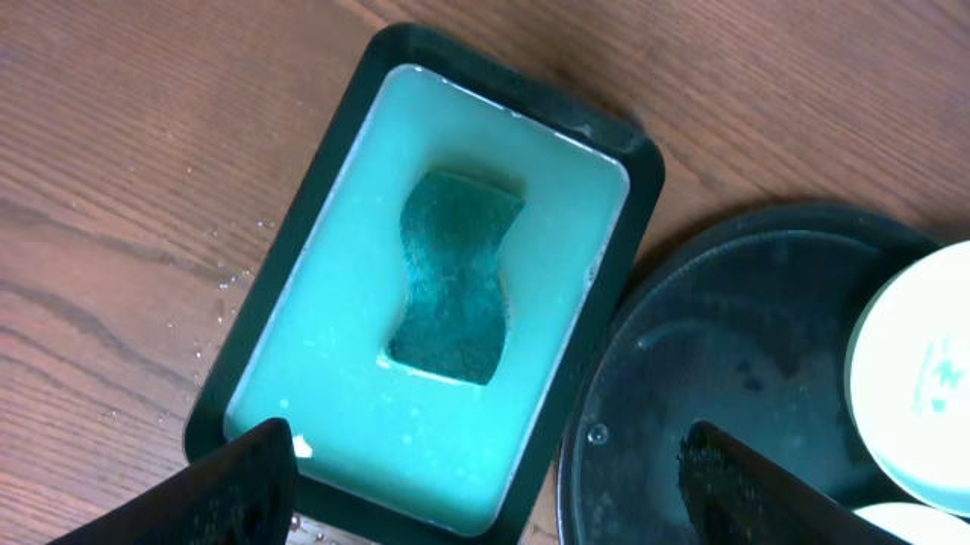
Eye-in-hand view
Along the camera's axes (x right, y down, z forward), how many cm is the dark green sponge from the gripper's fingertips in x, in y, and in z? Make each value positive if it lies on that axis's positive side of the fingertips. (-1.6, -6.8, 18.9)
